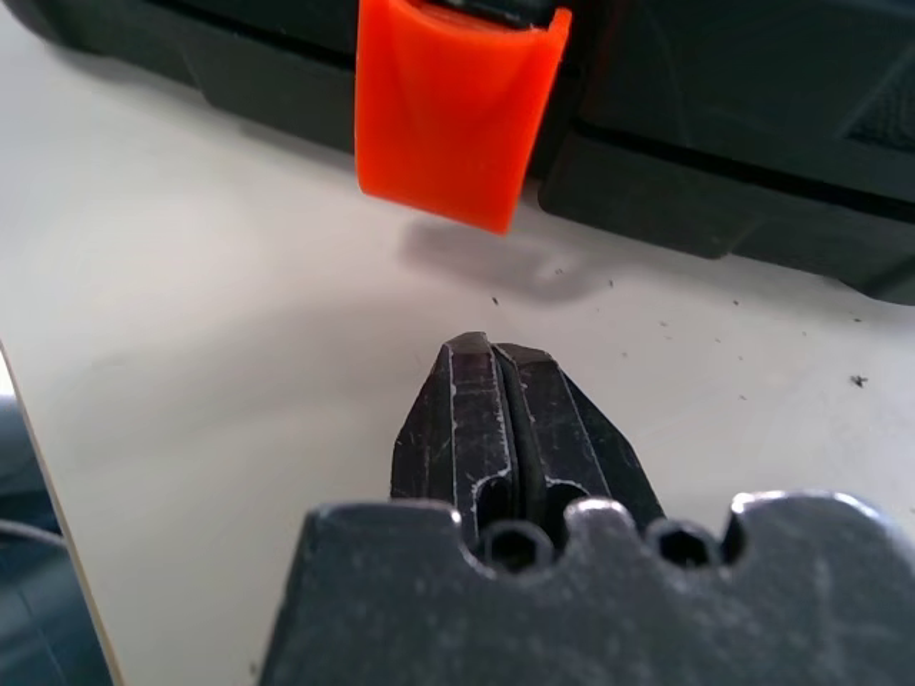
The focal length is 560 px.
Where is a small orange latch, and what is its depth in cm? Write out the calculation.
Position in the image: (452, 85)
Edge pixels: (356, 110), (539, 121)
Span in pixels = sqrt((539 - 356)^2 + (121 - 110)^2) = 183 px
Physical span ≈ 2.7 cm
Distance from the camera = focal length * physical span / span in pixels = 560 * 2.7 / 183 = 8.3 cm
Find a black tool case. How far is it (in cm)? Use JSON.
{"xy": [712, 127], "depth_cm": 9.2}
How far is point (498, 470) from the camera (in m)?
0.06
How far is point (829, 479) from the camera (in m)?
0.11
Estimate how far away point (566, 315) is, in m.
0.13
